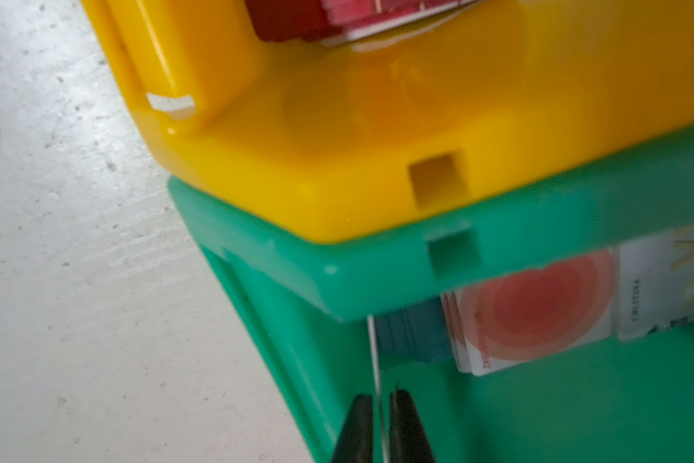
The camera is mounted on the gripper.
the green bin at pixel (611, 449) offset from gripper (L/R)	Right by 7.1 cm.
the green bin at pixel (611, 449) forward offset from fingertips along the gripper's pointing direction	1.4 cm.
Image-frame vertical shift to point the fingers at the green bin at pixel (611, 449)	Down.
